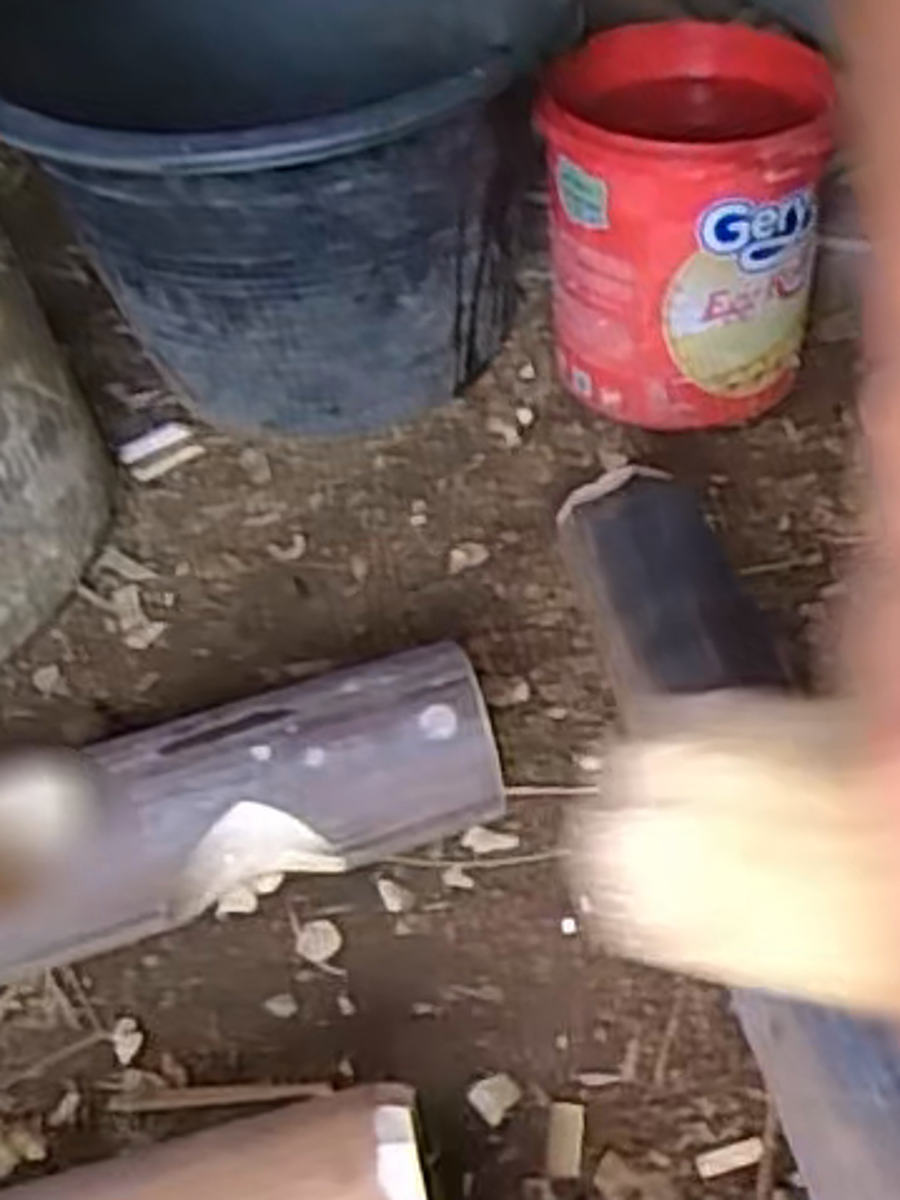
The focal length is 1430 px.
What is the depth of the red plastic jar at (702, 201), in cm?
72.3
